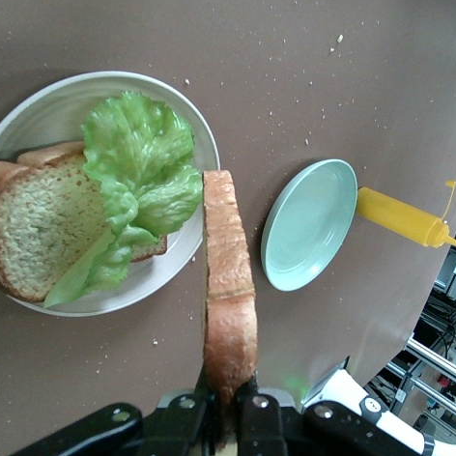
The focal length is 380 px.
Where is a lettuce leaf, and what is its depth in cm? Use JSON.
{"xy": [139, 145], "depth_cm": 28.2}
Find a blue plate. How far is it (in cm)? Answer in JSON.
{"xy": [311, 213], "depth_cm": 54.9}
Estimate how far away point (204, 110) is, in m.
0.348
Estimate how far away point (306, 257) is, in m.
0.591
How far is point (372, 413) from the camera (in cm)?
88.3
